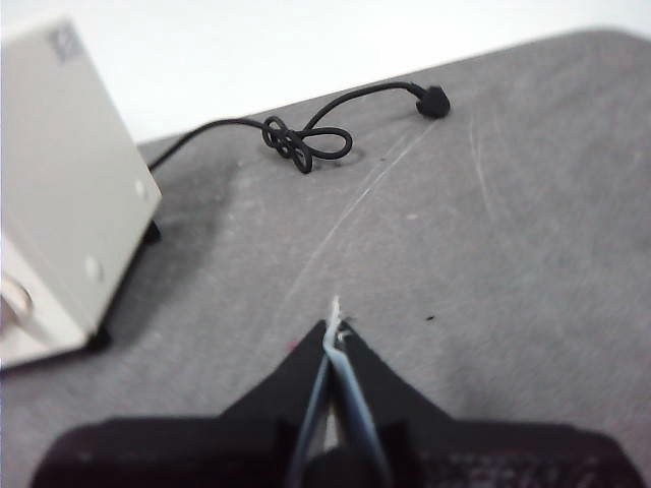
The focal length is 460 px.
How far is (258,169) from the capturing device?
1.796 ft

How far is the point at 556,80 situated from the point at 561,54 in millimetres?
98

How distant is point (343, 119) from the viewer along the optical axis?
0.607 metres

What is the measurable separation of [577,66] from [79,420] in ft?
2.017

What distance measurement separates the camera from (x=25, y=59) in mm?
307

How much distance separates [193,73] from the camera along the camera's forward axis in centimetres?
69.0

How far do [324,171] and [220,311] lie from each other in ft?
0.709

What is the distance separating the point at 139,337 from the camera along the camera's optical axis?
1.125 feet

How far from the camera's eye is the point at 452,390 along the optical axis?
241 millimetres

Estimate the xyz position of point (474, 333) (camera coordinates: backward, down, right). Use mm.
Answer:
(-266, 53, 82)

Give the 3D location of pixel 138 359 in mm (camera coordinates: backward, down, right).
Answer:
(-323, 82, -136)

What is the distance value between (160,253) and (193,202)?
9.5 cm

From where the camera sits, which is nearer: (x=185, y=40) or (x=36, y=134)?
(x=36, y=134)

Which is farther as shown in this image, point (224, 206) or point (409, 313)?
point (224, 206)

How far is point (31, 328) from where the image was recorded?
29.5cm

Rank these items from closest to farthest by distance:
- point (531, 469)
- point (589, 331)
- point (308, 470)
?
point (531, 469)
point (308, 470)
point (589, 331)

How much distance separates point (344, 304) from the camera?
1.036 ft
